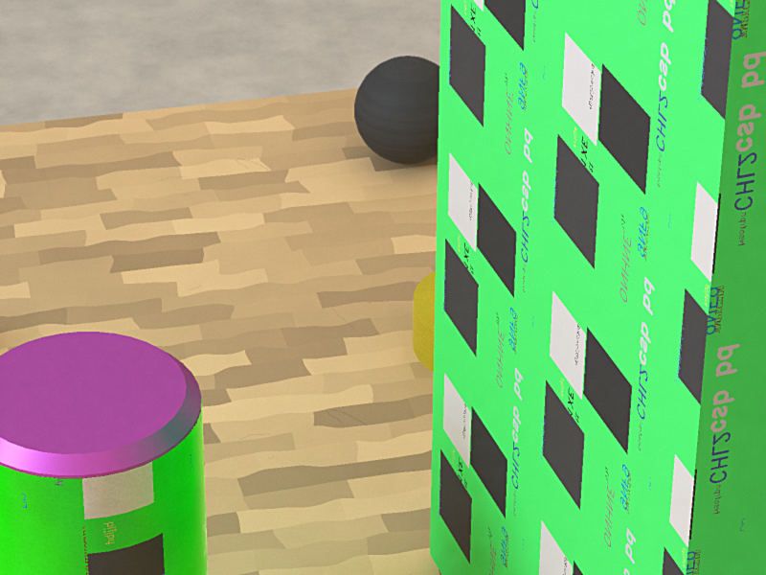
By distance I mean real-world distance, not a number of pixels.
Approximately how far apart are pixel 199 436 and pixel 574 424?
0.103 meters

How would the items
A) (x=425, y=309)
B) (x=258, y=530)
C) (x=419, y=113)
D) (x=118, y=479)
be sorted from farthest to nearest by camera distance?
(x=419, y=113) → (x=425, y=309) → (x=258, y=530) → (x=118, y=479)

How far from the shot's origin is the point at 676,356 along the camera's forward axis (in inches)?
25.54

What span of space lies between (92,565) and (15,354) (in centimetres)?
6.5

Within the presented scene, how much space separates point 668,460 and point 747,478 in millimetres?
20

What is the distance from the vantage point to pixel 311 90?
2.749 m

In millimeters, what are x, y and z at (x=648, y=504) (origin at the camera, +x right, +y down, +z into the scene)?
(67, 55, 683)

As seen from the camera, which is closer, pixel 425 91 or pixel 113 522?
pixel 113 522

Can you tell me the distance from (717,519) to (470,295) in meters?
0.148

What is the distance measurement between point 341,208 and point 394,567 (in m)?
0.222

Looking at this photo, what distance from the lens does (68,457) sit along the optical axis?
71.4cm

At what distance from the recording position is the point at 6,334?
3.212ft

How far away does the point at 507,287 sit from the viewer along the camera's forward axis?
755 mm

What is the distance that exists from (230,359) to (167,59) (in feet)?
6.108

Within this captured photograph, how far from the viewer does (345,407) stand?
94.2 centimetres

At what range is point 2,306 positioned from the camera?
39.16 inches

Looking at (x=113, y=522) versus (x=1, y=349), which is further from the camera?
(x=1, y=349)

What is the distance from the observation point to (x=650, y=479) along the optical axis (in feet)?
2.227

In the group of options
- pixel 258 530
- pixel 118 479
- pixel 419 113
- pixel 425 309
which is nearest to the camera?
pixel 118 479

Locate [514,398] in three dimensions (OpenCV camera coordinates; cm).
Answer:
(3.7, 3.1, 76.7)

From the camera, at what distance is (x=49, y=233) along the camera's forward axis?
1.037 metres

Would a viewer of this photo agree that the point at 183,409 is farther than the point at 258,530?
No

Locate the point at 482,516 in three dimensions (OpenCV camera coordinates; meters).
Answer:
(0.030, 0.069, 0.814)
